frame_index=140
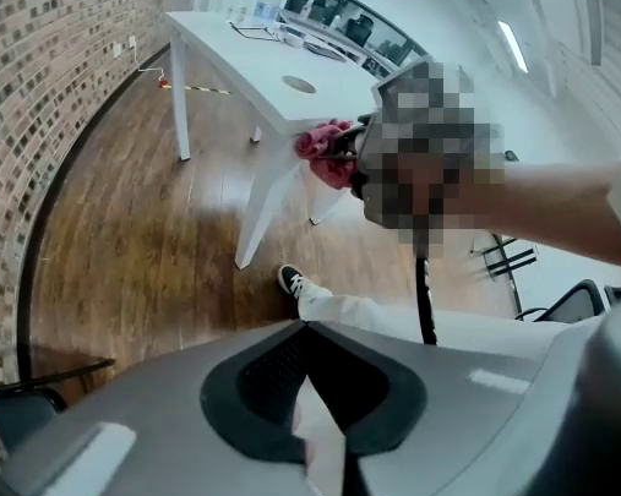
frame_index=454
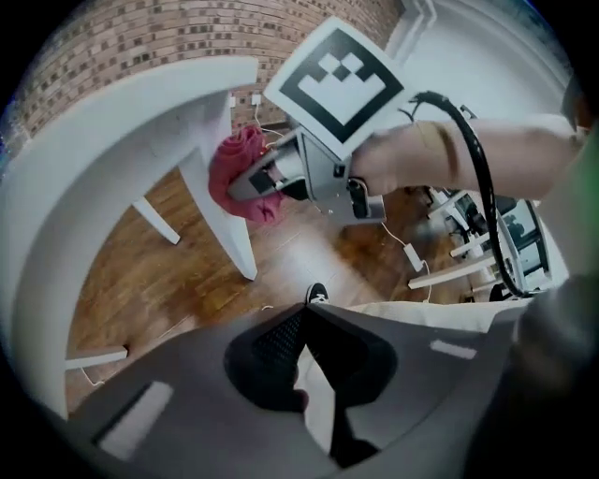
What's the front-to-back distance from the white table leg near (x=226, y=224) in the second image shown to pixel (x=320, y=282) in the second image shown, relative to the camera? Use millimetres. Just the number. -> 532
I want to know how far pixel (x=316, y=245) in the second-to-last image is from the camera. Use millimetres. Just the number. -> 1050
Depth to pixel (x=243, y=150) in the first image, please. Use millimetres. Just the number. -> 1077
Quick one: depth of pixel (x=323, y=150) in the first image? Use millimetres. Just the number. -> 237
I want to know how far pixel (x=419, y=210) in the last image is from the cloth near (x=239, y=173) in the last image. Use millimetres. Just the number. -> 1962
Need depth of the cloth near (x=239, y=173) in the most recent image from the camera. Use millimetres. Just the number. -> 141
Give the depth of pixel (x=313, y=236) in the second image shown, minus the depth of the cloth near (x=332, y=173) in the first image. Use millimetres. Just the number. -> 631
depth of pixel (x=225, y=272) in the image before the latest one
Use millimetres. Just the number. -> 796
